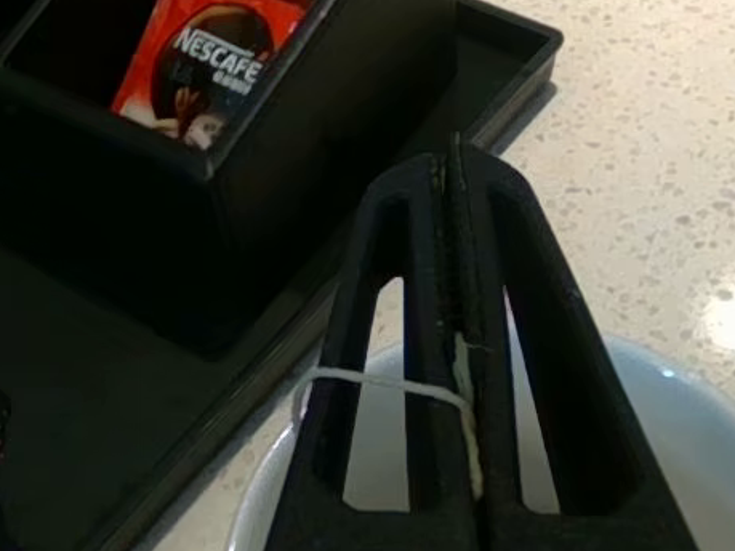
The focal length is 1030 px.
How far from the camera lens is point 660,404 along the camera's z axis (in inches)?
6.69

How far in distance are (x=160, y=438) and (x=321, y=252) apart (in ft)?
0.237

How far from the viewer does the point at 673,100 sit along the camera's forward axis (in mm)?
339

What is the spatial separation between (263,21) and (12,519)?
152 mm

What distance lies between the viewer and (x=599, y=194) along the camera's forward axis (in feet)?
1.047

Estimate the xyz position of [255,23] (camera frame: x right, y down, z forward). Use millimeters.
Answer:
(-33, -73, 296)

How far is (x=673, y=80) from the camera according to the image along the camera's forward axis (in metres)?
0.345

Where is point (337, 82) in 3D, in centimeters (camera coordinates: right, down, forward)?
(-0.8, -5.3, 28.3)

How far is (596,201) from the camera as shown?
1.042ft

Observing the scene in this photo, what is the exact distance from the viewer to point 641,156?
32.6 cm

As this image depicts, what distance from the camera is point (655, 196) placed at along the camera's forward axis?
0.317 metres

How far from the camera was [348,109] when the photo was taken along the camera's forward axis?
0.293 meters

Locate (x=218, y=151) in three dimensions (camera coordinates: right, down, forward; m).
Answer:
(-0.037, -0.031, 0.255)

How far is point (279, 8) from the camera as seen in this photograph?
0.294m

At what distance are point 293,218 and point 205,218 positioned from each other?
0.114 ft

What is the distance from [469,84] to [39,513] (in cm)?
18.7
